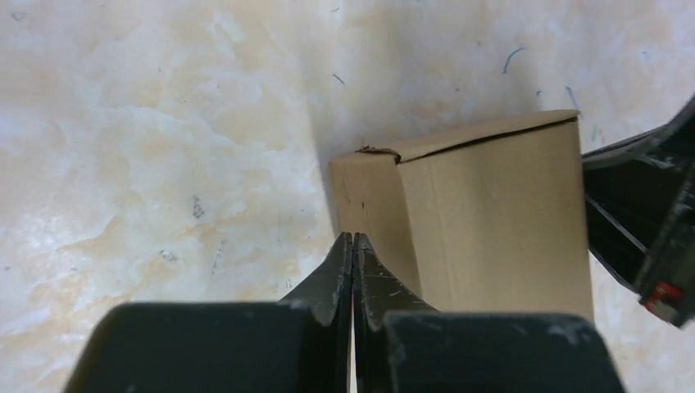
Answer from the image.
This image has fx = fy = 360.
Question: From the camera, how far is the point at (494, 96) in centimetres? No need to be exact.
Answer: Around 20 cm.

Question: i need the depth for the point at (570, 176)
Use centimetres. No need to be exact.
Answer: Around 15 cm.

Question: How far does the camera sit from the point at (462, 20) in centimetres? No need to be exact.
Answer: Around 19 cm.

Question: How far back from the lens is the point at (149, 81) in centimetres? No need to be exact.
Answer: Around 15 cm.

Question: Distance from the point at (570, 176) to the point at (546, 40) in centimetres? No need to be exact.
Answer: Around 10 cm.

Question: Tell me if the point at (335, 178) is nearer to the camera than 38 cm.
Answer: Yes.

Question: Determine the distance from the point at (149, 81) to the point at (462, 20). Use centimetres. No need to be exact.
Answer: Around 16 cm.

